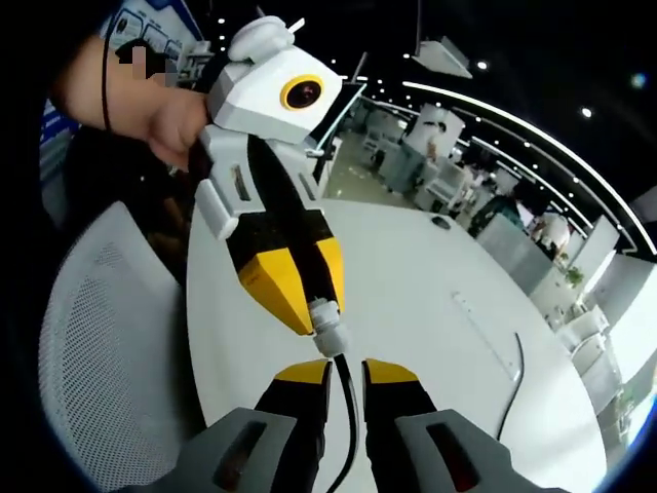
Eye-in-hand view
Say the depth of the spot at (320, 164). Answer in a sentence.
The spot at (320, 164) sits 748 mm from the camera.
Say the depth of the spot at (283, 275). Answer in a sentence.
The spot at (283, 275) sits 98 mm from the camera.
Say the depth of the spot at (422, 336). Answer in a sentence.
The spot at (422, 336) sits 374 mm from the camera.
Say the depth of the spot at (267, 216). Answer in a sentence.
The spot at (267, 216) sits 102 mm from the camera.
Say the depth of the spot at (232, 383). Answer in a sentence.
The spot at (232, 383) sits 208 mm from the camera.
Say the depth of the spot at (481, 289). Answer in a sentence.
The spot at (481, 289) sits 611 mm from the camera.
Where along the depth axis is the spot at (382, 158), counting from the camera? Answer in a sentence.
The camera sees the spot at (382, 158) at a depth of 4117 mm.
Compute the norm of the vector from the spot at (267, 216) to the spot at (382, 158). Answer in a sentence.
The vector from the spot at (267, 216) to the spot at (382, 158) has a length of 4573 mm.
